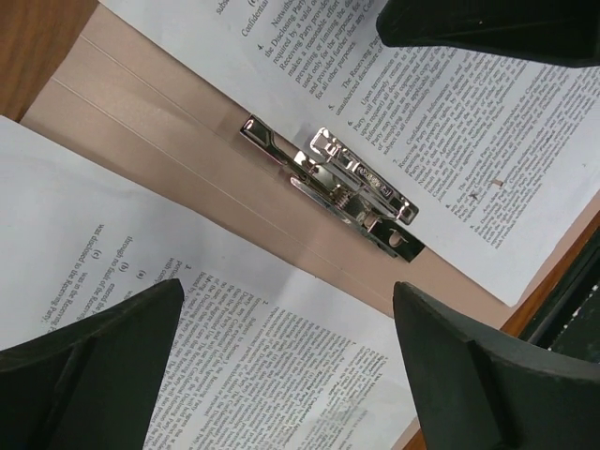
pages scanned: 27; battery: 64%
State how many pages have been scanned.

27 pages

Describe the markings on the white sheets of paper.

The sheets are covered in lines of small, dark printed text.

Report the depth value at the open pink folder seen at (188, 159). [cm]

about 17.0 cm

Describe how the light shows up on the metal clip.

The clip's shiny surface has bright highlights next to dark reflections.

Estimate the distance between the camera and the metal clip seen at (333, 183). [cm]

about 19.1 cm

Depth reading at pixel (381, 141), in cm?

about 19.5 cm

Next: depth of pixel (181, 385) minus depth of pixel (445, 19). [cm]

about 7.5 cm

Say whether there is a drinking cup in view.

No, there is no drinking cup in view.

